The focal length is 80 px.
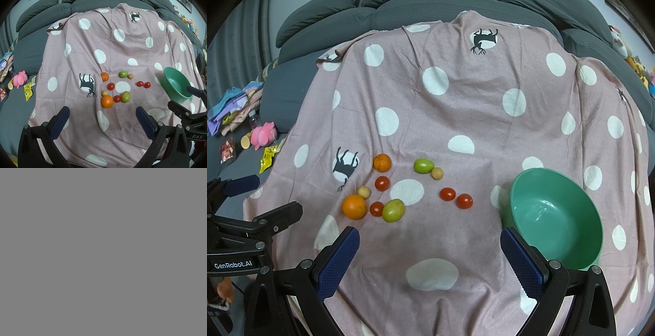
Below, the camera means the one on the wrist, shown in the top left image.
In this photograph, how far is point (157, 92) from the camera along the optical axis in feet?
0.931

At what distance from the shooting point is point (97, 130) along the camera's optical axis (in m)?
0.215

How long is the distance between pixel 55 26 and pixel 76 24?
0.143m

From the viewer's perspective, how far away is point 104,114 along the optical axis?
24.4 centimetres

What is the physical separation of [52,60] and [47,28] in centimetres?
25.6

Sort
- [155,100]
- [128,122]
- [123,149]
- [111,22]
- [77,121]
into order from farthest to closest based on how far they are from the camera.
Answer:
[111,22]
[155,100]
[77,121]
[128,122]
[123,149]

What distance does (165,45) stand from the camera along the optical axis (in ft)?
1.307

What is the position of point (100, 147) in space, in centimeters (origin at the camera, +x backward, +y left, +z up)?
(-17.7, 0.8, -18.2)

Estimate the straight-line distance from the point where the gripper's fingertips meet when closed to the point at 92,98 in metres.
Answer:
0.184

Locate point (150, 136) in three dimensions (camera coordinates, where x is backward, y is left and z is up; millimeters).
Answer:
(-60, -51, -56)

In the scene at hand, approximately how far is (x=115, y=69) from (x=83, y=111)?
0.798ft

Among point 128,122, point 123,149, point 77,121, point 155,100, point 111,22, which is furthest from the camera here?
point 111,22

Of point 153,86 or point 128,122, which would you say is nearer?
point 128,122

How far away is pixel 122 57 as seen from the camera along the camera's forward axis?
419 millimetres

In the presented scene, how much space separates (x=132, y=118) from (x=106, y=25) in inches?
16.72

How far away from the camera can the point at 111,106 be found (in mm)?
263

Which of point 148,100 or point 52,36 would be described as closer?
point 148,100

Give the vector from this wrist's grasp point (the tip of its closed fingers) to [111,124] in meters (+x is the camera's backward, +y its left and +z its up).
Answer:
(-0.084, -0.025, -0.085)

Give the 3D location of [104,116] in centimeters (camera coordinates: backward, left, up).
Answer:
(-24.0, -0.3, -10.1)

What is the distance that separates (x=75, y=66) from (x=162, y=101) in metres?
0.394

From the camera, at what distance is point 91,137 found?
0.196 metres

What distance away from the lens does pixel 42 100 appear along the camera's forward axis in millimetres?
280

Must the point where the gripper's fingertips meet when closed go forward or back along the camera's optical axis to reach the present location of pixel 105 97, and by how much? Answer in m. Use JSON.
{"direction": "forward", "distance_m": 0.134}

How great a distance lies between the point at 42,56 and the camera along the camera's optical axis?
1.137 feet

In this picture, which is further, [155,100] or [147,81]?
[147,81]

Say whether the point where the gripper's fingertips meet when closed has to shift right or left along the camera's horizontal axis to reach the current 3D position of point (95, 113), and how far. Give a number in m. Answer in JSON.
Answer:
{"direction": "left", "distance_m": 0.028}

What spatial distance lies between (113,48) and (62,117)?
0.403 meters
